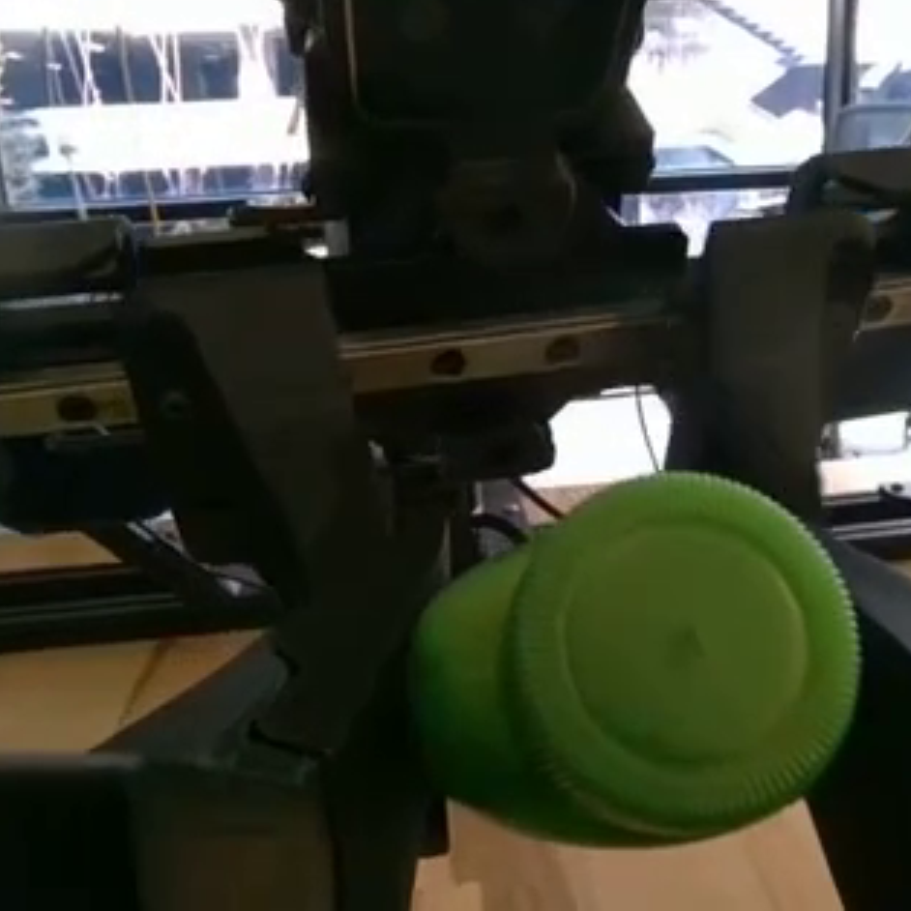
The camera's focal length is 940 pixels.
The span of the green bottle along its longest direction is 3.6 cm.
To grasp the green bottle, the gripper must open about 2.5 cm.
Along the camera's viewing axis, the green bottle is 6.7 cm out.
